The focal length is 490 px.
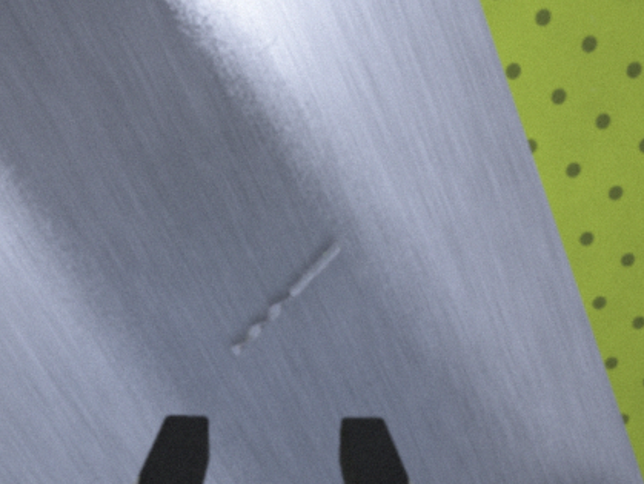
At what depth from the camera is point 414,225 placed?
22.7 centimetres

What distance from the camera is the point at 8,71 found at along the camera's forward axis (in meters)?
0.196

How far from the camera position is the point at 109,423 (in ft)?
0.750

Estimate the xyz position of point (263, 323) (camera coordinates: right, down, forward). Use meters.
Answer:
(-0.027, 0.038, 0.222)

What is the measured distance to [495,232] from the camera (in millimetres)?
232

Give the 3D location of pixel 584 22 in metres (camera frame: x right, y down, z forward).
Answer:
(0.108, -0.090, 0.220)

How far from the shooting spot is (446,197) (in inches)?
8.91

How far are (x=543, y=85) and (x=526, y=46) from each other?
1.8cm

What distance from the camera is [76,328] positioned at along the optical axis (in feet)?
0.716

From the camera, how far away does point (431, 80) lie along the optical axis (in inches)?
8.52

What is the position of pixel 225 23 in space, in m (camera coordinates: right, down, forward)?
(-0.040, -0.088, 0.203)

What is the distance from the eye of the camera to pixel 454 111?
0.721 ft

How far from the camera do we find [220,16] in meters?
0.202
